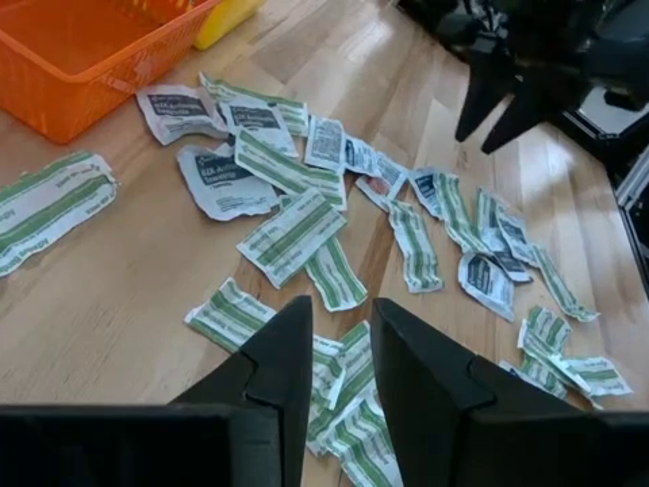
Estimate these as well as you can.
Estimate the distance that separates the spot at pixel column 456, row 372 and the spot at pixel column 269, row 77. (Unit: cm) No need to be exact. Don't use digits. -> thirty-four centimetres
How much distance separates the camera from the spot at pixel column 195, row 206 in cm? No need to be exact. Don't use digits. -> twenty-five centimetres
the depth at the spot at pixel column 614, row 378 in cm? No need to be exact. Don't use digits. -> thirty-six centimetres
